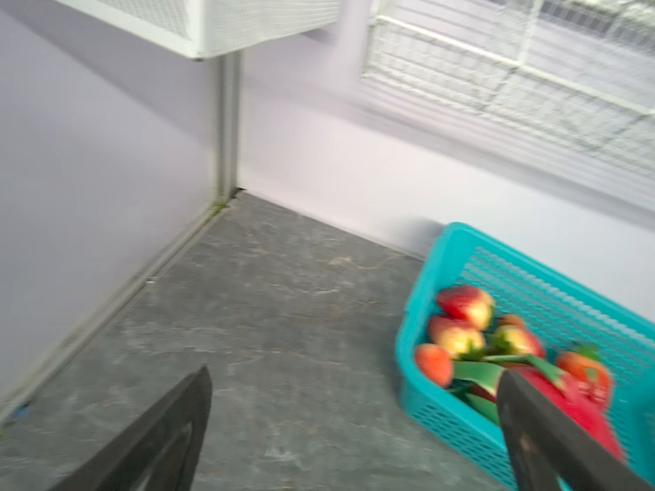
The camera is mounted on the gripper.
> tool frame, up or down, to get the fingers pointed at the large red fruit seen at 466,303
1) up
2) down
2
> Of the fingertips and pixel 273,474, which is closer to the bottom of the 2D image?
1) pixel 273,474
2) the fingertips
1
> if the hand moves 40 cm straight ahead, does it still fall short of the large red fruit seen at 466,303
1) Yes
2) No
2
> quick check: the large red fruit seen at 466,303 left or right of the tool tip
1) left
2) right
2
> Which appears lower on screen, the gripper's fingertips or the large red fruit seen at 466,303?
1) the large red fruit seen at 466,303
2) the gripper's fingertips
2
